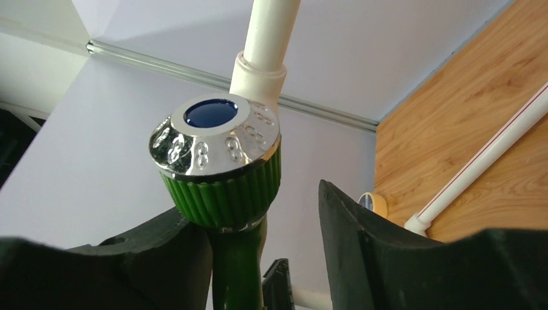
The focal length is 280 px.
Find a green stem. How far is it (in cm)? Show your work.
Location: (236, 247)
Edges: (213, 263), (259, 263)
Apparent size = 259 - 213 = 46 px
True size ~ 1.8 cm
Depth = focal length * true size / apparent size = 280 * 1.8 / 46 = 11.0 cm
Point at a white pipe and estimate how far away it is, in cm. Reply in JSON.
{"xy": [533, 110], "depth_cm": 36.1}
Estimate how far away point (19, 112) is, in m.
1.791
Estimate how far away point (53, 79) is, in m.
1.335
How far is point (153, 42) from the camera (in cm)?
81.1
